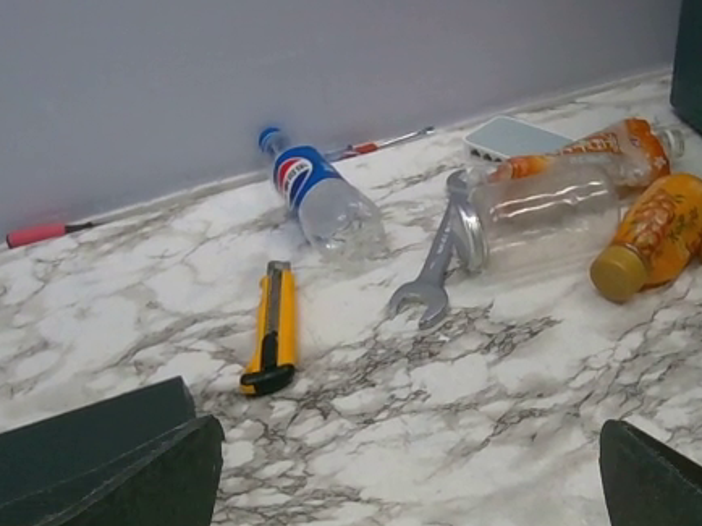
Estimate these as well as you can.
Q: Give the distance from the end effector fingertips to the wrench at x=427, y=288. (Unit: cm)
A: 37.9 cm
